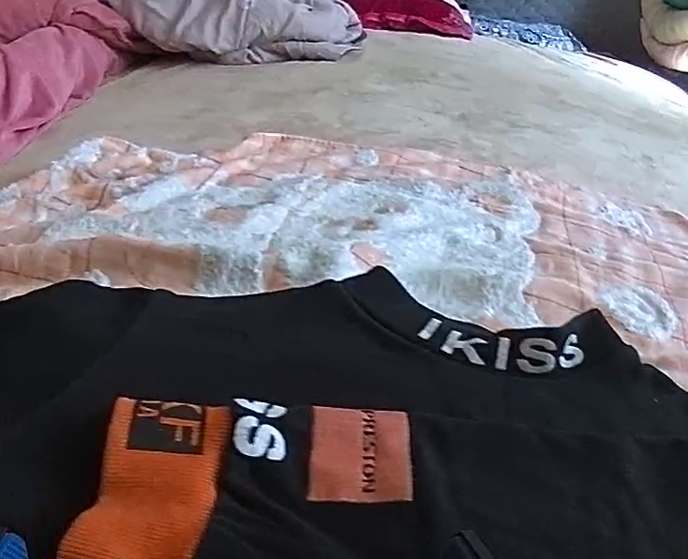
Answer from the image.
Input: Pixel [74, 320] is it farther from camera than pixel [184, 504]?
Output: Yes.
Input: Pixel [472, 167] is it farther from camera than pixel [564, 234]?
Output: Yes.
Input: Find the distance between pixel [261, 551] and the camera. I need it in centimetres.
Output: 17.6 centimeters from the camera.
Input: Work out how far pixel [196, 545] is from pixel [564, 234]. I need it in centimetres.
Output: Roughly 38.8 centimeters.
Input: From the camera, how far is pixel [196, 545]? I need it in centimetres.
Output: Somewhere near 17.2 centimeters.
